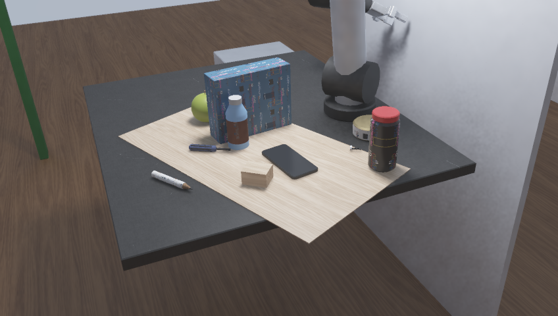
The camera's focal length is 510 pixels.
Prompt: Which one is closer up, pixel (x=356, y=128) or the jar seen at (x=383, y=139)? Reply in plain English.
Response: Should be the jar seen at (x=383, y=139).

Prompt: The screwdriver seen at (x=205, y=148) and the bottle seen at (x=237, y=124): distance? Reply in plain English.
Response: Approximately 0.10 m.

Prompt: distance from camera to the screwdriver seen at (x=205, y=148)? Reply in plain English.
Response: That's 1.21 m.

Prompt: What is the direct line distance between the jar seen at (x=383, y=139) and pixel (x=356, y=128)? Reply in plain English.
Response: About 0.18 m.

